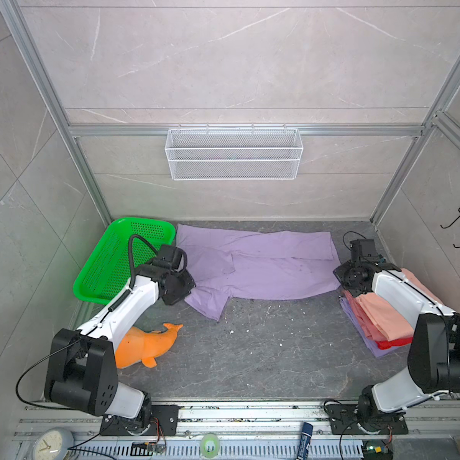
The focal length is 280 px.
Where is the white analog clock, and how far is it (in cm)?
(58, 444), 68.1 cm
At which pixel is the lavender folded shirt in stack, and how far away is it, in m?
(380, 354), 0.858 m
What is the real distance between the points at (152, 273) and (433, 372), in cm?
54.6
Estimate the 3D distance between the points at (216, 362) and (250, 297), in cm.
24.6
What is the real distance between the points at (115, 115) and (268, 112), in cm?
49.4
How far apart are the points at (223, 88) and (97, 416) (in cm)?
86.5
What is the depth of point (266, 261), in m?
1.087
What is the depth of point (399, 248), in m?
1.120
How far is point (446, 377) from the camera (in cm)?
45.1
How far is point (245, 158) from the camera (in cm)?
89.9
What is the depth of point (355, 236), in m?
1.179
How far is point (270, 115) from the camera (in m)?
0.910
